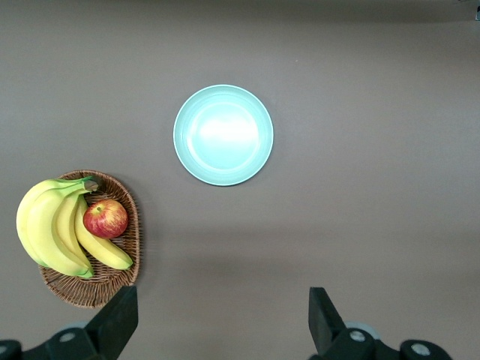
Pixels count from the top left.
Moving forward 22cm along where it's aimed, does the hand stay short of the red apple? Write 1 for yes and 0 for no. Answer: 1
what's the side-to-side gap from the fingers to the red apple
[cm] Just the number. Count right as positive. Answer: -24.1
